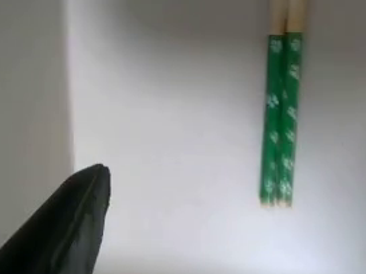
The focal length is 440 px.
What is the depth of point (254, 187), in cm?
21.8
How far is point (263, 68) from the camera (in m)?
0.203
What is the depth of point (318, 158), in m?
0.210
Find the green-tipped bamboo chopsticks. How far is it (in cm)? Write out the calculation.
Location: (283, 85)
Opposite edges: (267, 76), (299, 79)
Size in the image = sqrt((299 - 267)**2 + (79 - 76)**2) = 32 px
True size ~ 1.5 cm
Depth = focal length * true size / size in the image = 440 * 1.5 / 32 = 20.6 cm
